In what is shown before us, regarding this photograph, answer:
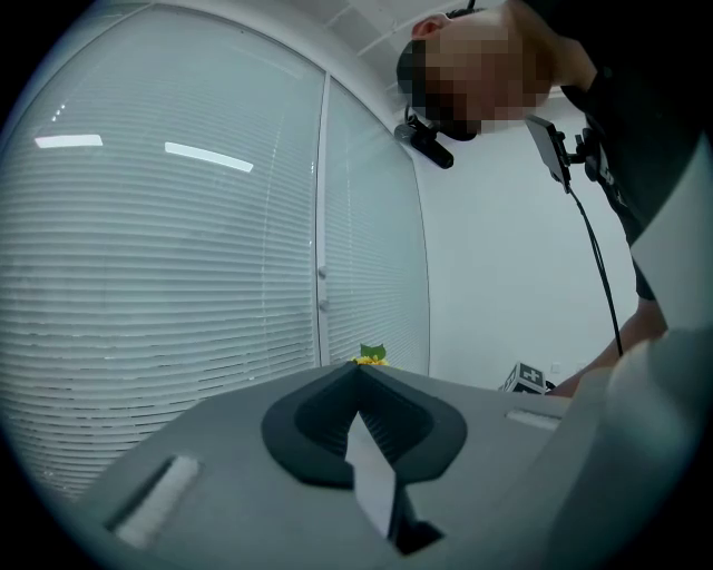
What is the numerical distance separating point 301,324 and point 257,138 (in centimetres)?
60.3

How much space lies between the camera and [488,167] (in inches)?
46.71

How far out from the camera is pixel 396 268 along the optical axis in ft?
3.082

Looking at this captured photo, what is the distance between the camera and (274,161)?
43.2 cm

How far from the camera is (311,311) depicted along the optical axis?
0.515m

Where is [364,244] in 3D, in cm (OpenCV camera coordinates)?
(3.7, -17.1, 73.0)

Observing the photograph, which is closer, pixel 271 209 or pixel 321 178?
pixel 271 209

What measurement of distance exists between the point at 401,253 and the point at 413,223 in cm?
40.6

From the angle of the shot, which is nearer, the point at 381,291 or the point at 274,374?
the point at 274,374

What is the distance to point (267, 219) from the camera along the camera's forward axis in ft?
1.391

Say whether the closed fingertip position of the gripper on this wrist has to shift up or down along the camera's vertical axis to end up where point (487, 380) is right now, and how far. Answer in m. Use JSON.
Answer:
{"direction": "down", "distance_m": 0.797}

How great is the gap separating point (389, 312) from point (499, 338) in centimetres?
109.0

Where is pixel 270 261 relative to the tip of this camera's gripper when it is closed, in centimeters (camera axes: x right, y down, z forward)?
(-24.3, -11.3, 31.7)

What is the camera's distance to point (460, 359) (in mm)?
1250

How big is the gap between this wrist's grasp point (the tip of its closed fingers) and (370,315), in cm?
62.1

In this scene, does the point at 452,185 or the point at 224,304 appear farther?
the point at 452,185

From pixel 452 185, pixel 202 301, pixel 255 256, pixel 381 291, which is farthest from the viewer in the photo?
pixel 452 185

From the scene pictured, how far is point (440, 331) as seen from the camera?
1.340 metres

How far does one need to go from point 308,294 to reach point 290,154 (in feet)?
1.597

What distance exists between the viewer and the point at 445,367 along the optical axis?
4.270 feet

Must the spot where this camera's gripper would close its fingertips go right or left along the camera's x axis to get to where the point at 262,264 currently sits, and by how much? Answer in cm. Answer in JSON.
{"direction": "left", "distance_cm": 25.7}

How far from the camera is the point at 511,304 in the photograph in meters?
1.069

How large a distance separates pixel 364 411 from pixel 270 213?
0.506m

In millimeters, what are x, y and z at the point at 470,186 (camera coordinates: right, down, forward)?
(1082, -916, 1284)

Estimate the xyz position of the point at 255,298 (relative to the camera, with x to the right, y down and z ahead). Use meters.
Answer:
(-0.257, 0.041, 0.391)

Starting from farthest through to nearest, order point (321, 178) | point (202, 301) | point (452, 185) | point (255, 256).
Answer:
point (452, 185) > point (321, 178) > point (255, 256) > point (202, 301)

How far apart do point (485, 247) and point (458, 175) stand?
792mm
